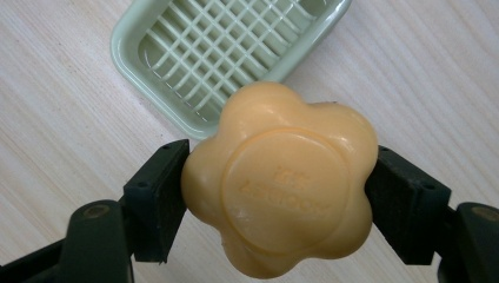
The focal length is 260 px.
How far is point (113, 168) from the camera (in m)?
0.180
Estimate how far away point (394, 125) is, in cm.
16.6
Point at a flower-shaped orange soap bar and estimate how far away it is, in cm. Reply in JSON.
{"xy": [275, 173], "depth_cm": 7.1}
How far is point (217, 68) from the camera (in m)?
0.152
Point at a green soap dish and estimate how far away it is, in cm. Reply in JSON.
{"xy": [197, 47], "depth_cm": 15.2}
